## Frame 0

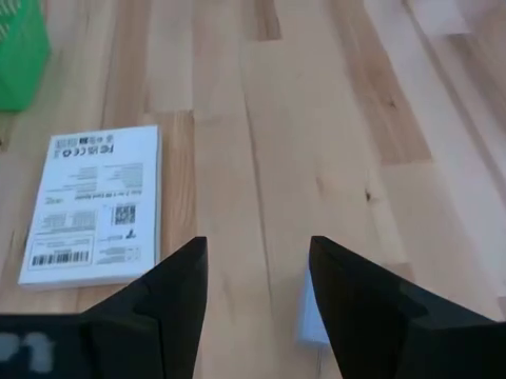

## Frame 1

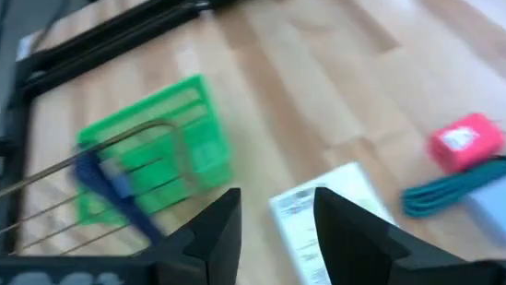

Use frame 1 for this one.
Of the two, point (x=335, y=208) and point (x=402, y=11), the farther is point (x=402, y=11).
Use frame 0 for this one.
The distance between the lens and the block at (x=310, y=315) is 188 millimeters.
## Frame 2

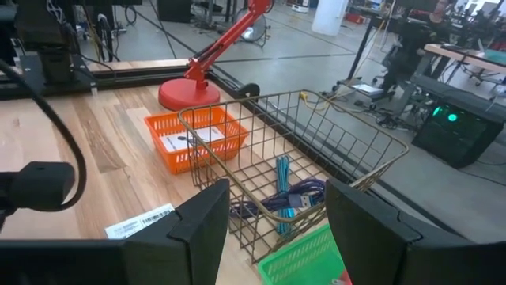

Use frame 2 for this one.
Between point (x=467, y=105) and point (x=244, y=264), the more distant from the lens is point (x=467, y=105).
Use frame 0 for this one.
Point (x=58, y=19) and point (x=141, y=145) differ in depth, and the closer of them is point (x=141, y=145).
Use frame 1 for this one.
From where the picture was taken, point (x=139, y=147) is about 351 millimeters away.
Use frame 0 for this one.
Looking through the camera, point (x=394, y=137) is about 278 millimeters away.
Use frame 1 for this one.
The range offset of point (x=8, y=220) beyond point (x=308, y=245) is 116 millimeters.
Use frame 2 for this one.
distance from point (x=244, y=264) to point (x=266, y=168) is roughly 195 millimeters
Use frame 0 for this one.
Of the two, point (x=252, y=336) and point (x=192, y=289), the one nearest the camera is point (x=192, y=289).
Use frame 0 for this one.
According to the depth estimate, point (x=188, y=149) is 271 millimeters from the camera.
